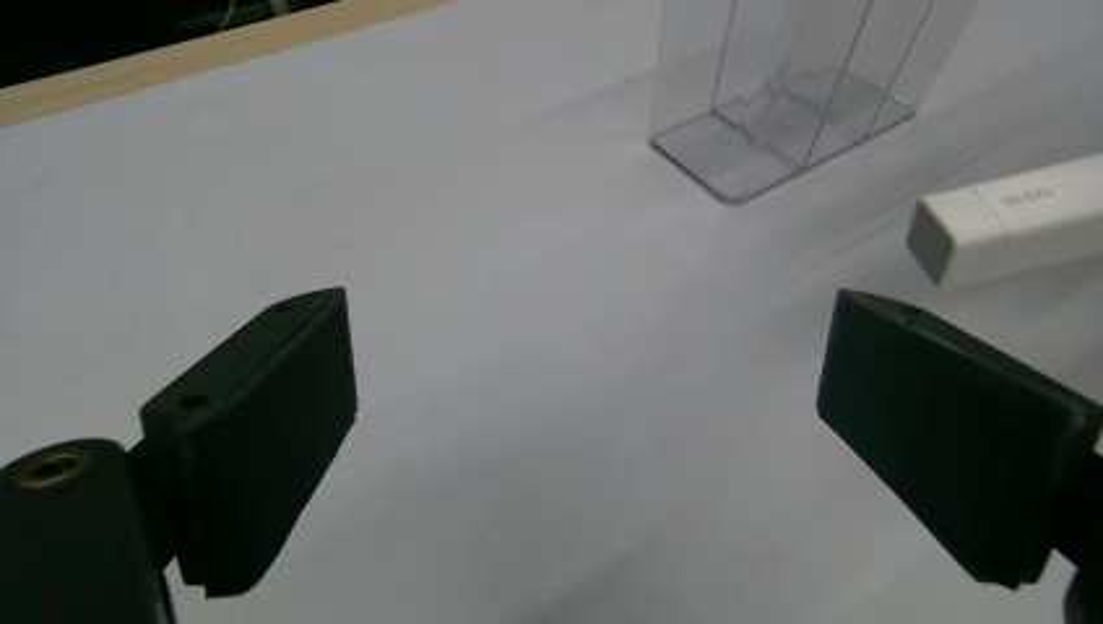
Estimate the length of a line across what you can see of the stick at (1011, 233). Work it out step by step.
True span ≈ 2.5 cm
Edge pixels: (999, 180), (1021, 271)
Apparent span = √((1021 − 999)² + (271 − 180)²) = 94 px
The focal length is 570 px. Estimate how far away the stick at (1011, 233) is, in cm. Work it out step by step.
Depth = focal length × true span ÷ apparent span = 570 × 2.5 ÷ 94 = 15.2 cm
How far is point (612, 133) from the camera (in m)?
0.276
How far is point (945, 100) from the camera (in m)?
0.289
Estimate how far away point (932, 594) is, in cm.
14.8
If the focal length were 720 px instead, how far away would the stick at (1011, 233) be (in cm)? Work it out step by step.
Depth = focal length × true span ÷ apparent span = 720 × 2.5 ÷ 94 = 19.1 cm
